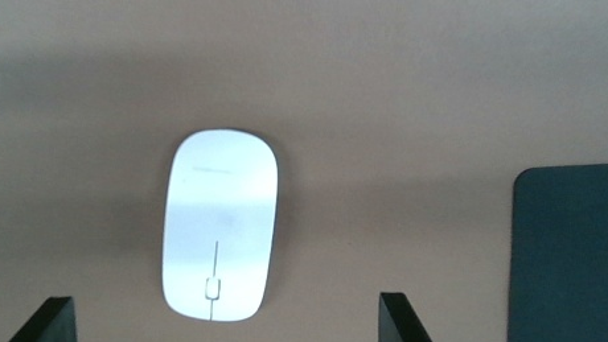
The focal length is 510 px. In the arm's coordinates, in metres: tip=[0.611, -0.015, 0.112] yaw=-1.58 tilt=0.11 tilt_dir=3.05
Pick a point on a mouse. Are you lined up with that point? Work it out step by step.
Mouse: pixel (220, 226)
Where the gripper would land: (245, 181)
Offset right in the image ≈ -0.014 m
Offset up in the image ≈ -0.025 m
Image right, in the arm's axes = (cos(yaw), sin(yaw)) = (cos(-1.58), sin(-1.58)) = (-0.009, -1.000)
Image up, in the arm's axes = (-sin(yaw), cos(yaw)) = (1.000, -0.009)
Move = offset right × image right + offset up × image up = -0.014 × (-0.009, -1.000) + (-0.025) × (1.000, -0.009) = (-0.025, 0.014) m
Target = tip + move = (0.611, -0.015) + (-0.025, 0.014) = (0.586, -0.001) m
Length of the move = √((-0.025)² + 0.014²) = 0.029 m
Lined up (within 0.02 m)? 0.029 ≥ 0.02, so no
